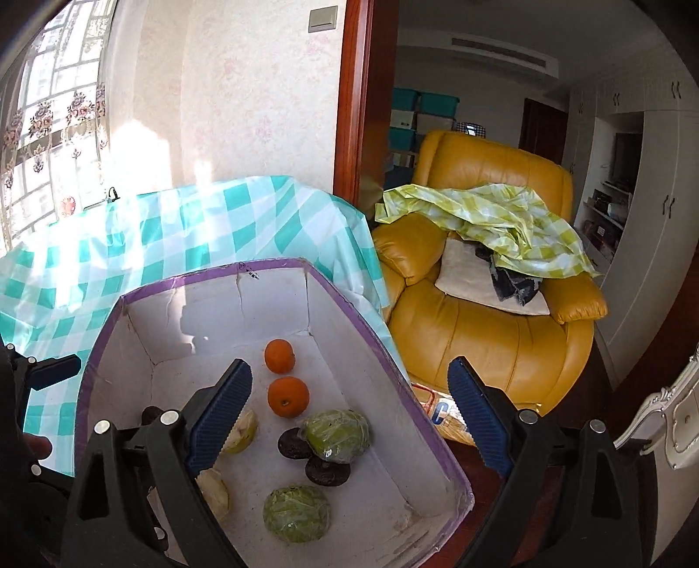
**Compute the depth of the point at (303, 121) in camera coordinates. I need it in cm.**
65.7 cm

**Identify whichever of the point at (191, 115) and the point at (240, 500) lies farther from the camera.**
the point at (191, 115)

**Between the point at (191, 115) and the point at (543, 263), what's the distance? I need it in cm.**
146.7 cm

**Farther one, the point at (443, 327) or the point at (361, 281)?**
the point at (443, 327)

**Depth estimate for the point at (229, 136), please. I need it in cm.**
77.7 cm

**From the camera, how far is the point at (543, 263)? I need it in cm.**
76.9 cm

**how far apart the point at (229, 136) and the point at (361, 281)
I need it in cm.**
83.8 cm

